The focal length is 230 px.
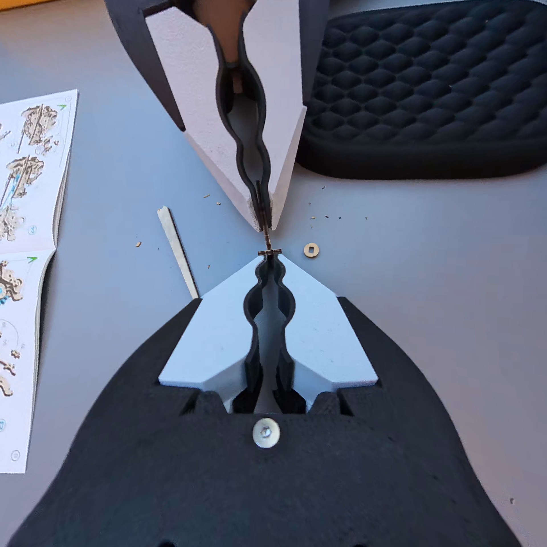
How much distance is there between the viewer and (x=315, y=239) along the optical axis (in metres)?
0.156

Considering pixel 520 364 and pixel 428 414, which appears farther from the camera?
pixel 520 364

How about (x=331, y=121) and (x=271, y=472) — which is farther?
(x=331, y=121)

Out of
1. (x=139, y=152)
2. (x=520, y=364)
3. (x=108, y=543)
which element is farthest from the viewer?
(x=139, y=152)

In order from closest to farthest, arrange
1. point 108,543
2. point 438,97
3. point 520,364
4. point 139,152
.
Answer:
point 108,543 → point 520,364 → point 438,97 → point 139,152

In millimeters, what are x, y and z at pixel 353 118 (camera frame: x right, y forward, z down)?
(52, 150, -101)

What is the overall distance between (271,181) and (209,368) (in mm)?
96

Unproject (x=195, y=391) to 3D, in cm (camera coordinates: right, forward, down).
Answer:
(-2.1, 6.3, 3.2)

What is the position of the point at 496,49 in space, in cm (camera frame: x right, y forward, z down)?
(14.3, 14.7, -14.3)

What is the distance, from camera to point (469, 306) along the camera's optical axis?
0.444 feet

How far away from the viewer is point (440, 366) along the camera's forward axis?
0.131 metres

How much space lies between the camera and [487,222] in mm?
144

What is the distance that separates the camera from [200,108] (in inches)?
4.20

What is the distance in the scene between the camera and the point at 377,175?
155 millimetres

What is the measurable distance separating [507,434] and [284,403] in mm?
118

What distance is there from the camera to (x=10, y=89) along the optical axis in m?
0.225

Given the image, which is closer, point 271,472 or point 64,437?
point 271,472

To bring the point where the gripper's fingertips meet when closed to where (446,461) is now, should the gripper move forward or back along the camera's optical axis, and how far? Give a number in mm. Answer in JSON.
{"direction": "back", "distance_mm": 104}

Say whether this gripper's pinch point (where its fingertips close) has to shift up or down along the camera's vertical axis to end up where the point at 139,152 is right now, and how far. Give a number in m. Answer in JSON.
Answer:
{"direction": "up", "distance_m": 0.086}

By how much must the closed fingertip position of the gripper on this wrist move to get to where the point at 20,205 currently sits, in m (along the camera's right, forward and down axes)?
(-0.209, 0.037, -0.042)

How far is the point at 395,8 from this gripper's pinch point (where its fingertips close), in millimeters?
192

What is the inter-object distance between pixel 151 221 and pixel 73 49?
0.213m

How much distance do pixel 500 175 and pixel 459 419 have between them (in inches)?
5.88

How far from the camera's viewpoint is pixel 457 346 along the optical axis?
0.132 m

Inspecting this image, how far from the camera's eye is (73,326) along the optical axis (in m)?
0.166

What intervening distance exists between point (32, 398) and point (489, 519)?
0.239 m

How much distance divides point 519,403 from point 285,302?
13.9 centimetres
